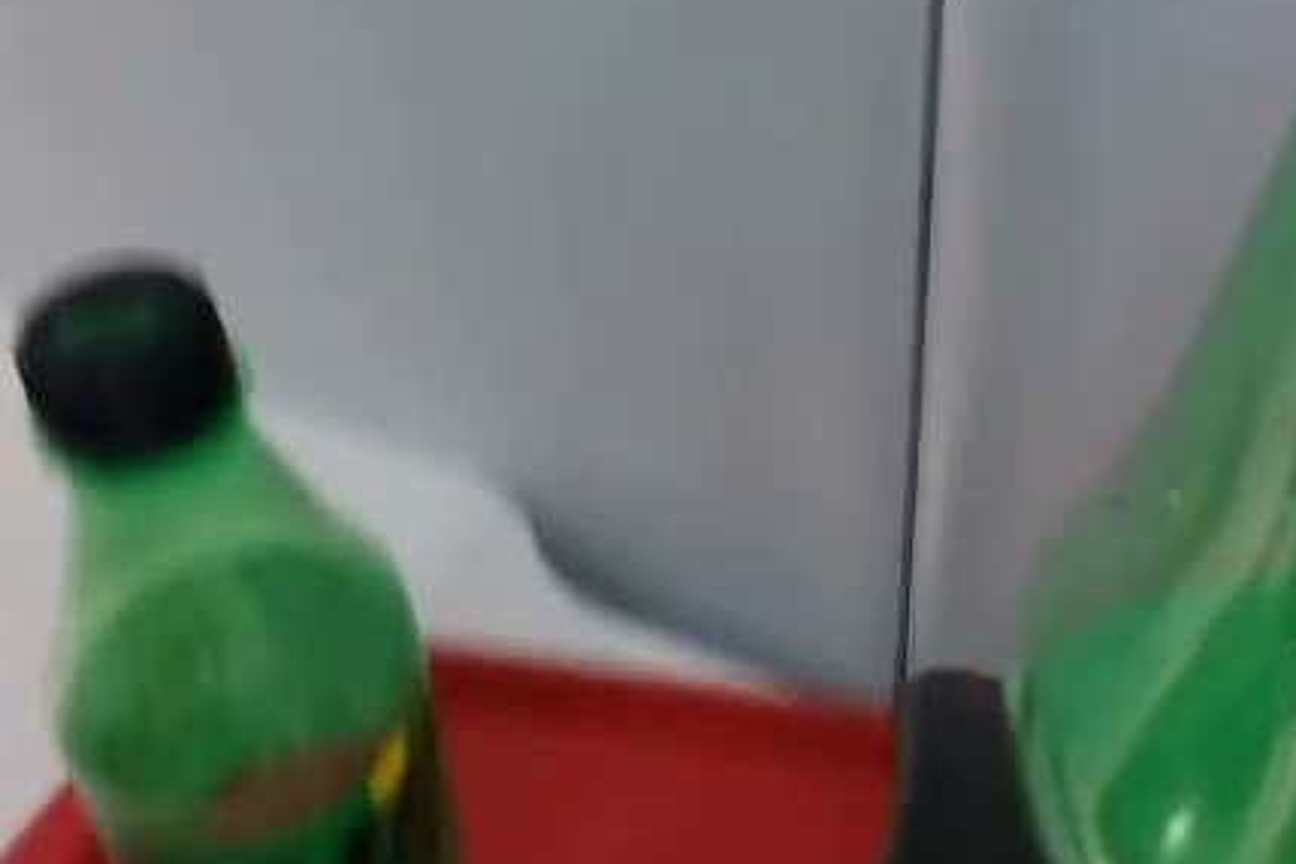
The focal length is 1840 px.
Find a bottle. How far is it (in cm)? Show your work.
Position in the image: (246, 729)
Edges: (51, 656), (406, 597)
Apparent size = sqrt((406 - 51)^2 + (656 - 597)^2) = 360 px
Real size ≈ 5.9 cm
Distance from the camera = focal length * real size / apparent size = 1840 * 5.9 / 360 = 30.2 cm
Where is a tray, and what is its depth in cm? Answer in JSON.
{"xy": [648, 823], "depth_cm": 48.5}
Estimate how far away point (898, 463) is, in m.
0.47
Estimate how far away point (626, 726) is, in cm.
50.2
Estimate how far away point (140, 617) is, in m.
0.30
